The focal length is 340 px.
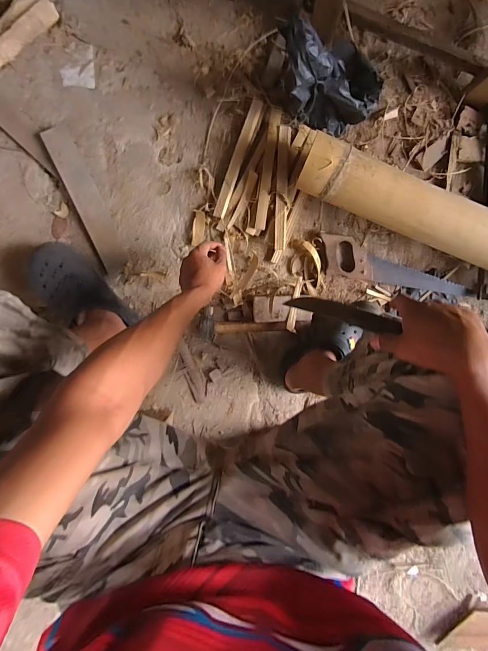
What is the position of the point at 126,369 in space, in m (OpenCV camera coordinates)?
(-0.121, 0.042, 0.388)

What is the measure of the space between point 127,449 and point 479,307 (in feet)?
2.687

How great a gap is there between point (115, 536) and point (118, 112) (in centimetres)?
77.2

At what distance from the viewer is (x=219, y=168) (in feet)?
2.361

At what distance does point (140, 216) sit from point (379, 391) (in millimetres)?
601

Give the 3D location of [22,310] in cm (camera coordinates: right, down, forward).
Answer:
(-33.1, -3.1, 55.9)

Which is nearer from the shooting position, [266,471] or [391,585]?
[266,471]

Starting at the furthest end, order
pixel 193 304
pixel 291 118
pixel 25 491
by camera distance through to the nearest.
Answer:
pixel 291 118 > pixel 193 304 > pixel 25 491

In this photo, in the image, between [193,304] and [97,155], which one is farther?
[97,155]

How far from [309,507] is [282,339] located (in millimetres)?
405

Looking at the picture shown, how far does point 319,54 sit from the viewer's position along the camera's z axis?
0.528 m

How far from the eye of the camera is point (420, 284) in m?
0.763

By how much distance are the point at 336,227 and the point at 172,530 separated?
0.618 meters

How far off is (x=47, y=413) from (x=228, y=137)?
64.0 cm

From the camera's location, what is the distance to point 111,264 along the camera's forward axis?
74.5 centimetres

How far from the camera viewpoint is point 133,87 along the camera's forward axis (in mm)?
708

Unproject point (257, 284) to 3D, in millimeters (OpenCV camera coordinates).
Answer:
(37, -102, 771)

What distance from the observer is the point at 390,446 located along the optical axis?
394 millimetres

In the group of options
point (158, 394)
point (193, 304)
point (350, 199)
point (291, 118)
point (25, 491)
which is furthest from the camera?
point (158, 394)

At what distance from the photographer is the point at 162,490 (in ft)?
1.518

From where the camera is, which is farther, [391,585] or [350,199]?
[391,585]

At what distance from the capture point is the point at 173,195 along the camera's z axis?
0.734 metres

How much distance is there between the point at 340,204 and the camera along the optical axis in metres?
0.625
